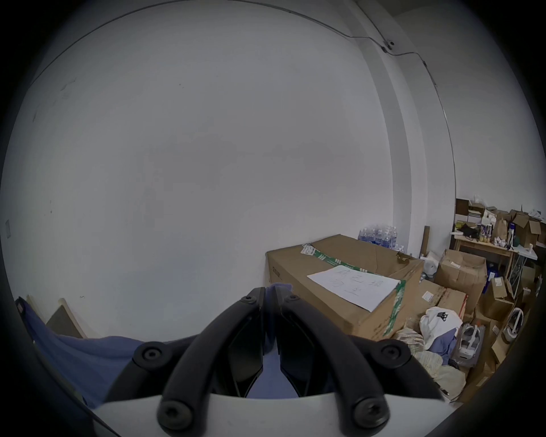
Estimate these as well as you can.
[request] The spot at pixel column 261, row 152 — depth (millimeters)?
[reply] About 775mm.
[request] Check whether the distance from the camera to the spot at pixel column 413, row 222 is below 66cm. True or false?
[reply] False.
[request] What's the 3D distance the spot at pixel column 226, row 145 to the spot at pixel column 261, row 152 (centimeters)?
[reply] About 17.9cm.
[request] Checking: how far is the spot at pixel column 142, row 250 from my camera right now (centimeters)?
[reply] About 59.0cm.
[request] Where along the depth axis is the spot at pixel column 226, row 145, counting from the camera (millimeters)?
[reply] About 697mm.
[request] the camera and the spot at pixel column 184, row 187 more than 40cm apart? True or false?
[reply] True.
